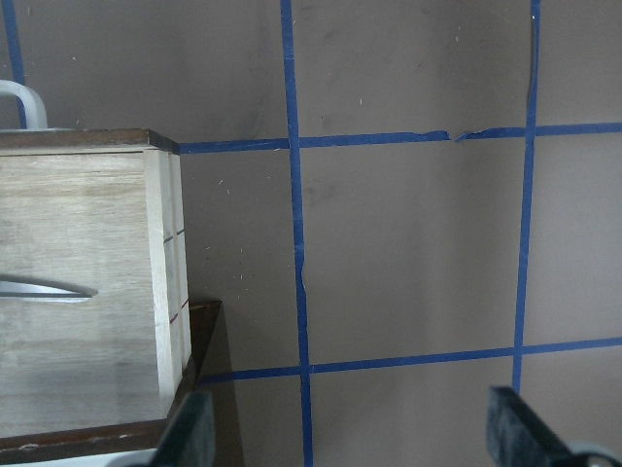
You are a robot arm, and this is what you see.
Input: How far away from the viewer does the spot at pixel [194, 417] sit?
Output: roughly 0.128 meters
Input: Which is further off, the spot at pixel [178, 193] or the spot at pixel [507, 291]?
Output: the spot at pixel [507, 291]
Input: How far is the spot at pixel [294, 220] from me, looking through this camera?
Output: roughly 0.451 meters
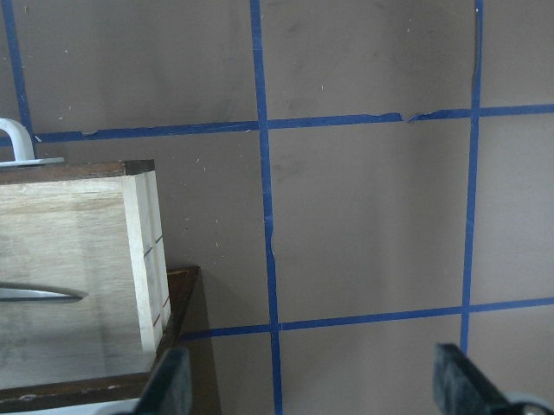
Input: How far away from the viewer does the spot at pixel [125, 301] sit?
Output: roughly 0.331 meters
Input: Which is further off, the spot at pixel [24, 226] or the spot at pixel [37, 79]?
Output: the spot at pixel [37, 79]
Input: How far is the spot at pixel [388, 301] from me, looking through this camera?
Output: roughly 0.490 meters
